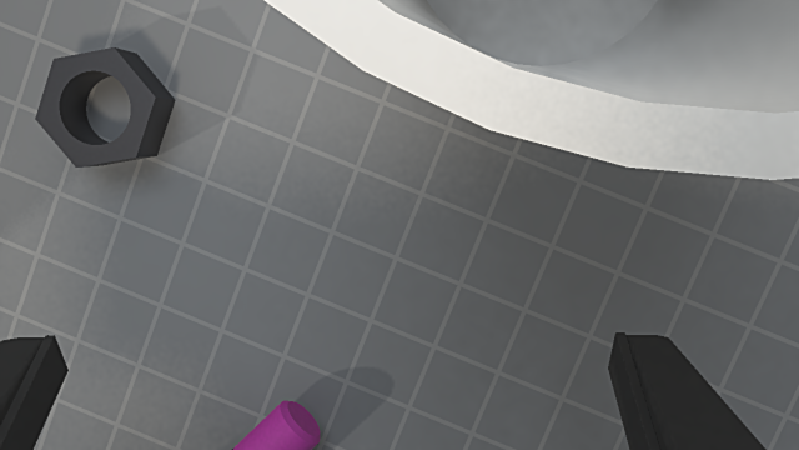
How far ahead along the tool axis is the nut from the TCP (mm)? About 54 millimeters.
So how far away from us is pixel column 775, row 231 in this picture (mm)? About 143 millimeters.
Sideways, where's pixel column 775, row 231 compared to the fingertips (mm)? 76 millimeters to the right.
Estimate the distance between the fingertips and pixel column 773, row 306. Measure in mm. About 86 millimeters.
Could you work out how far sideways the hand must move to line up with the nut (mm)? 51 millimeters to the left.
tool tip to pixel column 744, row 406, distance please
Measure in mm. About 85 millimeters.
